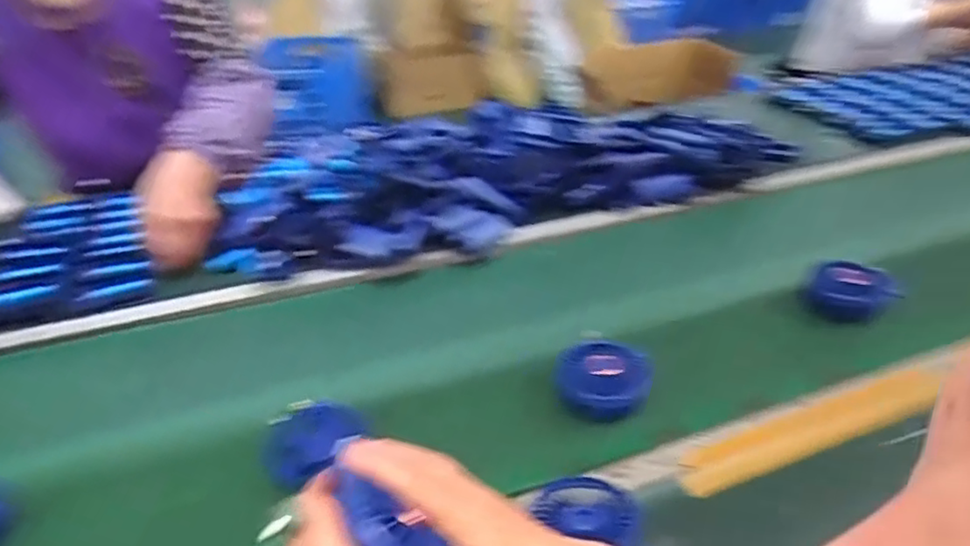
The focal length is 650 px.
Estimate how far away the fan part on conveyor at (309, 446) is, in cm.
62.8
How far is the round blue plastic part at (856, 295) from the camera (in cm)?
79.7
